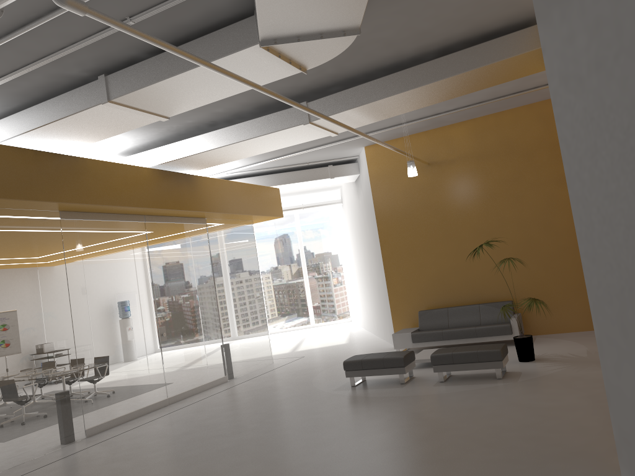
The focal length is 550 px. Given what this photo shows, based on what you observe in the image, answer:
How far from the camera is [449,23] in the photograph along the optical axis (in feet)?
21.5

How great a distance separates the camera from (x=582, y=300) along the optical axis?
10.4 metres

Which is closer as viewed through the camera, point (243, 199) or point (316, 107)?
point (316, 107)

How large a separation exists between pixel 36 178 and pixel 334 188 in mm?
11154

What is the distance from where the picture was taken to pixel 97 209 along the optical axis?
8405 mm

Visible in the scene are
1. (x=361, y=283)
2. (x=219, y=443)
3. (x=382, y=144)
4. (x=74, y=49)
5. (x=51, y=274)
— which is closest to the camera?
(x=74, y=49)

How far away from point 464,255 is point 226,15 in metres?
7.51

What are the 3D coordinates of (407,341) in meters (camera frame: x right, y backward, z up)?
(1.78, -10.83, -2.03)

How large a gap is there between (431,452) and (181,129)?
6403 mm

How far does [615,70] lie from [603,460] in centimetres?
296

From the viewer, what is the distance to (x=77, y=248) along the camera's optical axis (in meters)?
8.23

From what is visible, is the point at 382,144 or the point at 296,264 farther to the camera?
the point at 296,264

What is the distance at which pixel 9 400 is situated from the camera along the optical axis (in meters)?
6.91

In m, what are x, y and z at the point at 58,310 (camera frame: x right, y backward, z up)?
(-3.65, -7.75, -1.02)

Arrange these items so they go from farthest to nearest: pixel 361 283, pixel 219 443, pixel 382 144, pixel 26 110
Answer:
pixel 361 283
pixel 382 144
pixel 26 110
pixel 219 443

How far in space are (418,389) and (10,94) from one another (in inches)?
256

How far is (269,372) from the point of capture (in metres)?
11.2

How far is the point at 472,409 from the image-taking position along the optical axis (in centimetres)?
630

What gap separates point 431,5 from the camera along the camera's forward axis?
6004mm

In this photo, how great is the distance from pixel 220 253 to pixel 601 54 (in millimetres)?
8852

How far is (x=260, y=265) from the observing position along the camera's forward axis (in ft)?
65.7

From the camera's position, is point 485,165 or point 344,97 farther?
point 485,165

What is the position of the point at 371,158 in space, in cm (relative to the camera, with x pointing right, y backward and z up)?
(120, -1228, 178)
